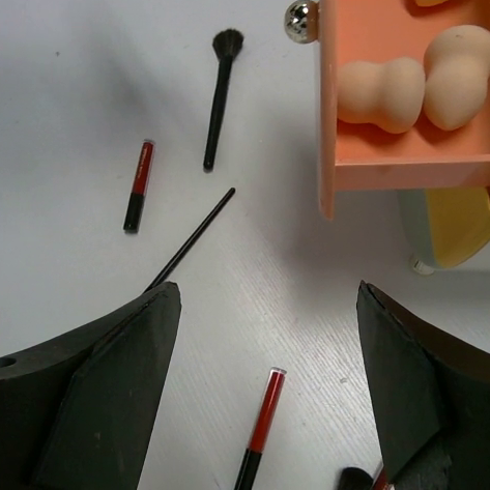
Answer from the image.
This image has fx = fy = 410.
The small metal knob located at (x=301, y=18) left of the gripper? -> no
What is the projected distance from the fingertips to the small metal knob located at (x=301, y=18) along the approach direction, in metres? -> About 0.160 m, forward only.
